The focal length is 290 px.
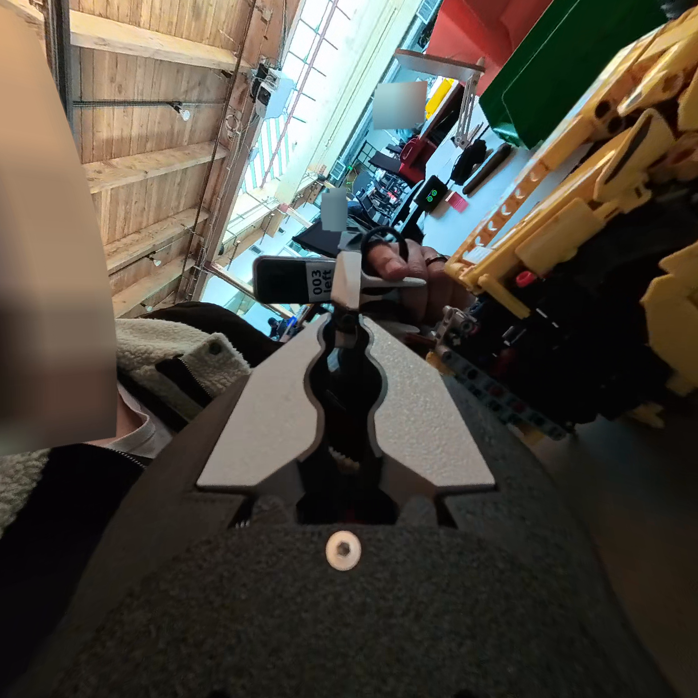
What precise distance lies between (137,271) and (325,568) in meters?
5.911

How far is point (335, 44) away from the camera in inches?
186.98

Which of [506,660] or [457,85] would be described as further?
[457,85]

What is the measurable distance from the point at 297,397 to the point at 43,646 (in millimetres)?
234

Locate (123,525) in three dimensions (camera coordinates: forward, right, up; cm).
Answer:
(5.7, -4.4, -3.4)

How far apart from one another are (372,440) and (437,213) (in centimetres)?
79.8

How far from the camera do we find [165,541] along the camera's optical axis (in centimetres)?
5.4

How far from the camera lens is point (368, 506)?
0.309m

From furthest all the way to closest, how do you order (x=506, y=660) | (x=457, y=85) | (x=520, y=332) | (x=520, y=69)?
1. (x=457, y=85)
2. (x=520, y=69)
3. (x=520, y=332)
4. (x=506, y=660)

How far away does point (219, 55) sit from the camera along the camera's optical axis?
11.565 ft

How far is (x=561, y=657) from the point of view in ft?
0.128

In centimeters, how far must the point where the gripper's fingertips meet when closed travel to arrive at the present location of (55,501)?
25.4

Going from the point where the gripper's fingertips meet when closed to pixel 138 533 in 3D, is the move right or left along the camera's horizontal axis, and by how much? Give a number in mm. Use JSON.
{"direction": "left", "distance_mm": 39}

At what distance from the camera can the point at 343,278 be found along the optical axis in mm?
164

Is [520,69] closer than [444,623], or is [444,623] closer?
[444,623]

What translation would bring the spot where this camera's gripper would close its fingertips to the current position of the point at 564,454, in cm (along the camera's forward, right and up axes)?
(1.5, 12.3, -7.6)

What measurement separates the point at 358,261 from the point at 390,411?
0.122 m

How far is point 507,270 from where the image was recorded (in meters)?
0.111

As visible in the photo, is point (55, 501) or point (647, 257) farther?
point (55, 501)

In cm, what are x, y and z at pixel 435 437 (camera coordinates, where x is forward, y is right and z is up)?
(7.4, 2.2, -2.2)

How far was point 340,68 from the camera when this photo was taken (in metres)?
4.899

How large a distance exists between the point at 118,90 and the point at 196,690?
4.511 meters

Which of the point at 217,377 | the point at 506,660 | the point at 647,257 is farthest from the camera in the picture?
the point at 217,377

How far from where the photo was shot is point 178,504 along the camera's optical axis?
0.198 ft

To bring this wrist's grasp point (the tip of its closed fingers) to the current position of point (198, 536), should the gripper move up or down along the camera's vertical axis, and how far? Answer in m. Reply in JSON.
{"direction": "down", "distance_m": 0.050}

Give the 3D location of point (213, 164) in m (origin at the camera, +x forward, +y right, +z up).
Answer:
(4.718, -2.176, 2.972)

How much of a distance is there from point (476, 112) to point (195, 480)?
1389 mm
